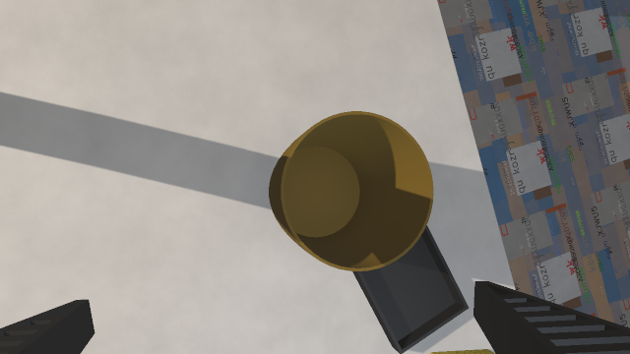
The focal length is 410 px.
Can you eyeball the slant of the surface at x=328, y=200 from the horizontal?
0°

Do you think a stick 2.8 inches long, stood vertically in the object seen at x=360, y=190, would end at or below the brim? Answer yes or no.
Yes

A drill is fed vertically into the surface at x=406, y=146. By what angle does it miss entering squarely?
90°

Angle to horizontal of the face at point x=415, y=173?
90°

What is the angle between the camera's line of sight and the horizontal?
77°

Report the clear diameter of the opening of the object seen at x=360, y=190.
4.0 inches

